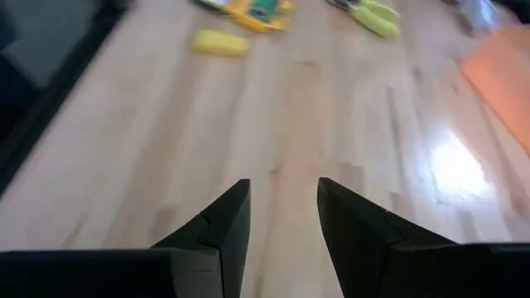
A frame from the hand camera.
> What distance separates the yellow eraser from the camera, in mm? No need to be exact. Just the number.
284
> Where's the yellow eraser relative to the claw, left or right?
left
